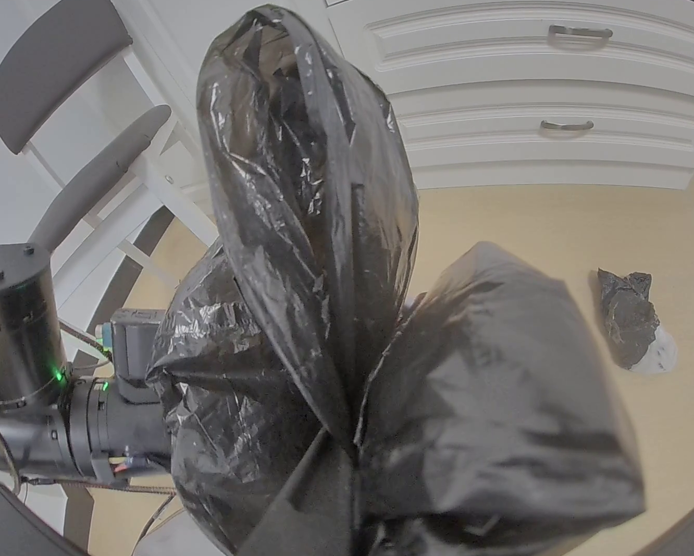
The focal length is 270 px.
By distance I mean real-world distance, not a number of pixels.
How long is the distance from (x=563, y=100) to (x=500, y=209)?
0.852 ft

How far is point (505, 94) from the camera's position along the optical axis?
14.86 inches

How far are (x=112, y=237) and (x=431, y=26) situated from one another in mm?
563

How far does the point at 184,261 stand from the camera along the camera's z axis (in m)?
0.874

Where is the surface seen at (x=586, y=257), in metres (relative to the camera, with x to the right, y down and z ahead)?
(0.462, -0.036, 0.408)

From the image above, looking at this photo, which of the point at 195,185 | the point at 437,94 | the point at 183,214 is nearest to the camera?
the point at 183,214

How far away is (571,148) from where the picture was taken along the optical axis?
1.368ft

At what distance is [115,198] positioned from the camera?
267 mm

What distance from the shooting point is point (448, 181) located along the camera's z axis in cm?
60.0

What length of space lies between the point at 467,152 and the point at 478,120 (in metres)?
0.081

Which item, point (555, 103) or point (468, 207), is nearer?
point (555, 103)

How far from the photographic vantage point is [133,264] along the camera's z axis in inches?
37.14

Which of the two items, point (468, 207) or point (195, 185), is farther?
point (195, 185)

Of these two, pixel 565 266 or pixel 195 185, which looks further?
pixel 195 185

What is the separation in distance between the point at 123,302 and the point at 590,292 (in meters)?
1.434

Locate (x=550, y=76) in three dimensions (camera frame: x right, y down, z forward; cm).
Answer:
(34.1, -33.7, 31.3)

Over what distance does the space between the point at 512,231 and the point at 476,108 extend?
0.845 feet

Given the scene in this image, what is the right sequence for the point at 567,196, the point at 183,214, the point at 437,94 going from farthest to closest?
the point at 567,196
the point at 437,94
the point at 183,214

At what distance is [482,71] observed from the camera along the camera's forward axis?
0.352m

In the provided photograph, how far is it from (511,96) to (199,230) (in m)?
0.572

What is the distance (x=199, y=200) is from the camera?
0.876 meters

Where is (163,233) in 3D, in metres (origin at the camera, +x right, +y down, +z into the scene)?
(-0.817, -0.191, 1.057)

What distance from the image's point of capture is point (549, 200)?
49.9cm
